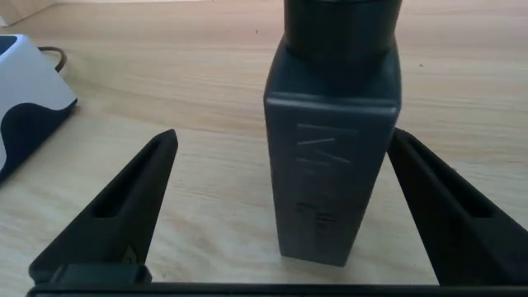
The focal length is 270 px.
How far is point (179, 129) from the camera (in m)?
0.221
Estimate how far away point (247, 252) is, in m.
0.149
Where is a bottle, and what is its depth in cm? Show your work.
Position in the image: (332, 91)
Edge pixels: (267, 132), (391, 133)
Span in the image = √((391 − 267)² + (133 − 132)²) = 124 px
Physical span ≈ 3.3 cm
Depth = focal length × physical span / span in the image = 270 × 3.3 / 124 = 7.2 cm
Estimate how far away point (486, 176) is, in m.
0.167
